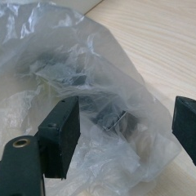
Please report the distance between the lens and the point at (112, 172). Answer in m. around 0.194 m
Could you check if the point at (121, 138) is closer to the camera than 0.5 m? (Y/N) Y
Between the point at (191, 185) and the point at (125, 8), which is further from where the shot was taken? the point at (125, 8)
the camera and the point at (178, 17) more than 0.6 m apart? (Y/N) N
From where this photo was taken, how far away is the point at (193, 8)? Answer in m. around 0.313 m
Is the point at (170, 48) in excess of 0.1 m from the lens? (Y/N) Y
